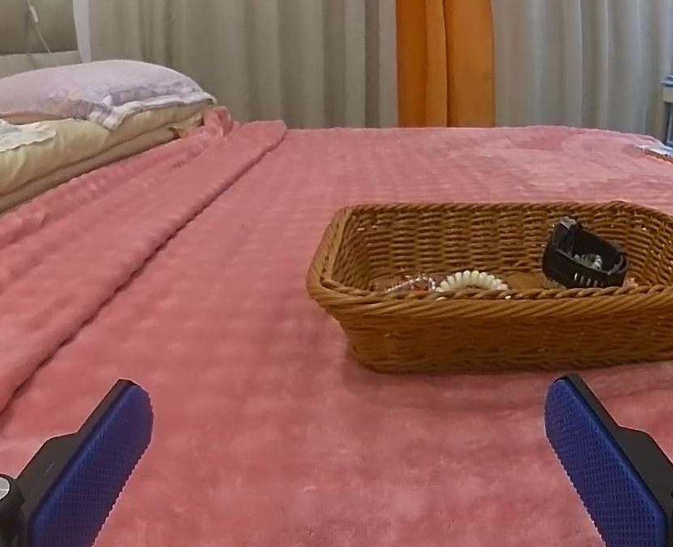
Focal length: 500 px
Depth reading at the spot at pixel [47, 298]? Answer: 36.4 centimetres.
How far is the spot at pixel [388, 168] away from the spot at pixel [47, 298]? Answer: 62.6 centimetres.
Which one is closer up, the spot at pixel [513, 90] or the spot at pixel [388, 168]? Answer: The spot at pixel [388, 168].
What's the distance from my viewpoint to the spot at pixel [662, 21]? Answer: 171.2 centimetres.
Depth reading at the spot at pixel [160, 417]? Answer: 25.6 centimetres.
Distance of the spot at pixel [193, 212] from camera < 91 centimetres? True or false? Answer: True.
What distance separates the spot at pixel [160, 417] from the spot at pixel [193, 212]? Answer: 39.5 centimetres.
